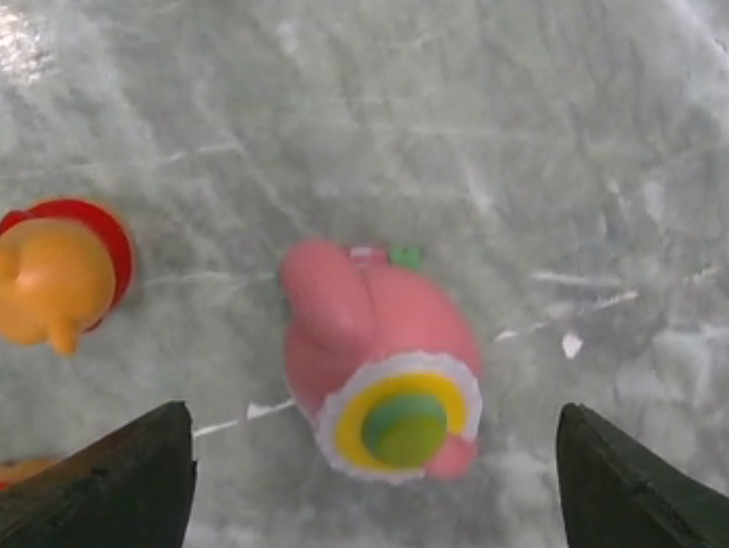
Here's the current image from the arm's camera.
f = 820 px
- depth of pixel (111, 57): 0.185 m
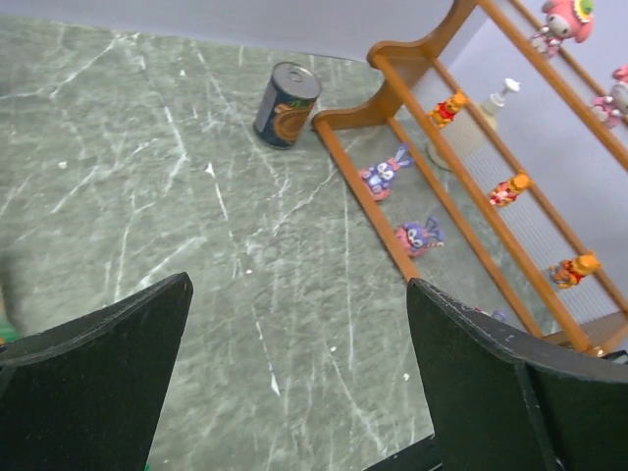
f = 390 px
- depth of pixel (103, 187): 0.464 m
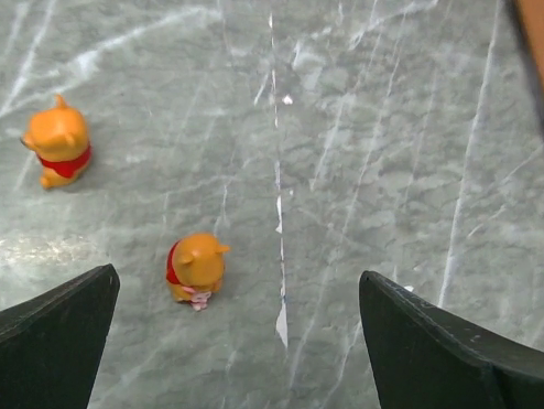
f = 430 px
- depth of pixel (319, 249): 0.260 m
